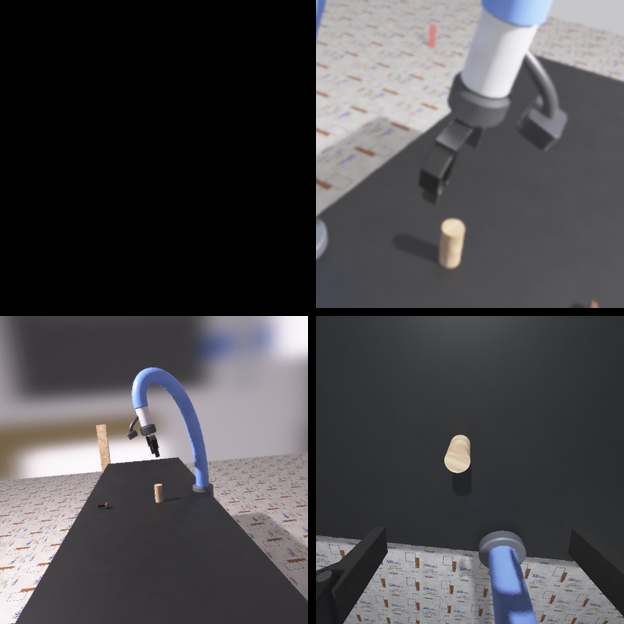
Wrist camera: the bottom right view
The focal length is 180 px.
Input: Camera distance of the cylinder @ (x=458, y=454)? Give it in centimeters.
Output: Looks like 20.3 cm.
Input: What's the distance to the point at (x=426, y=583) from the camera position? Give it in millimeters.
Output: I'd say 1638 mm.
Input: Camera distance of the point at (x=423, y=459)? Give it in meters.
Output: 0.279 m from the camera.
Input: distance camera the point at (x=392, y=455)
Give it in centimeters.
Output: 27.6 cm, roughly.
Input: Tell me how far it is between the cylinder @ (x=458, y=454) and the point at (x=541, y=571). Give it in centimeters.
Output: Straight line: 174.2 cm.
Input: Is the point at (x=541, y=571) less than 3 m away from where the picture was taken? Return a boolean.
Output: True
